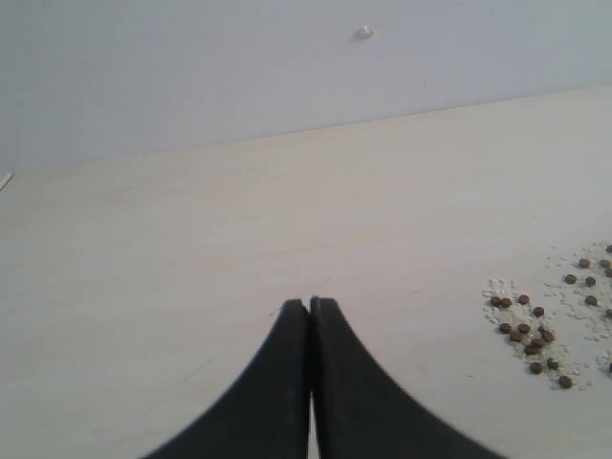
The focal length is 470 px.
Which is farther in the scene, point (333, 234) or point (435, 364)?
point (333, 234)

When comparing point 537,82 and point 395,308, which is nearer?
point 395,308

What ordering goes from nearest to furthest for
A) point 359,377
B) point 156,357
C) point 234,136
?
point 359,377, point 156,357, point 234,136

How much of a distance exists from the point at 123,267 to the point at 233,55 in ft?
1.036

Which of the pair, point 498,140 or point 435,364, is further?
point 498,140

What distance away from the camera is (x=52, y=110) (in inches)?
24.98

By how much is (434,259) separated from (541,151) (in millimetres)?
247

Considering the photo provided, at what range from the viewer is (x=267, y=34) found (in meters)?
0.613

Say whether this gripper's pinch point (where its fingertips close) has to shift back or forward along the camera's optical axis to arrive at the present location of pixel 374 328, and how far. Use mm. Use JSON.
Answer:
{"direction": "forward", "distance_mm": 242}

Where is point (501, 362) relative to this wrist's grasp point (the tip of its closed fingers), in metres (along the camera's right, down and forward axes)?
(0.133, 0.073, 0.204)

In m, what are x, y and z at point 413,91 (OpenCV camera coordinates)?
(0.158, -0.170, 0.684)

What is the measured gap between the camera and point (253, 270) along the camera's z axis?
17.21 inches

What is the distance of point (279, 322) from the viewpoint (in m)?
0.101

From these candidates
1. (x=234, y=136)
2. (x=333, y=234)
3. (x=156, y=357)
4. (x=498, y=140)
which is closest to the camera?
(x=156, y=357)

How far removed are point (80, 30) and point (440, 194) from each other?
1.553ft

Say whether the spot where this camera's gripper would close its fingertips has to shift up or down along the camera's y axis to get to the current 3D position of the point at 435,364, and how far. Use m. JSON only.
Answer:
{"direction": "down", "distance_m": 0.077}

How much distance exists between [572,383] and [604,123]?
0.431 m

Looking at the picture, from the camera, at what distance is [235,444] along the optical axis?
0.201 ft

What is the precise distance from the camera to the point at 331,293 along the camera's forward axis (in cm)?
40.0

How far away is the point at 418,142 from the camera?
0.623 meters

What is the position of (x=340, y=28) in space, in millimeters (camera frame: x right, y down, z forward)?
(48, -237, 621)

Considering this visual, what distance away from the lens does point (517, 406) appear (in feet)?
0.970

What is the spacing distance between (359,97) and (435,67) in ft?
0.373

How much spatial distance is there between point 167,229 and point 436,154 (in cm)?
33.5

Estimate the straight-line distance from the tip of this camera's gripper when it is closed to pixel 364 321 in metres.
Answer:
0.259

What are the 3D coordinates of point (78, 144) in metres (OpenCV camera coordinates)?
(-0.317, -0.089, 0.667)

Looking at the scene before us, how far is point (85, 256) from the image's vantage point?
0.487m
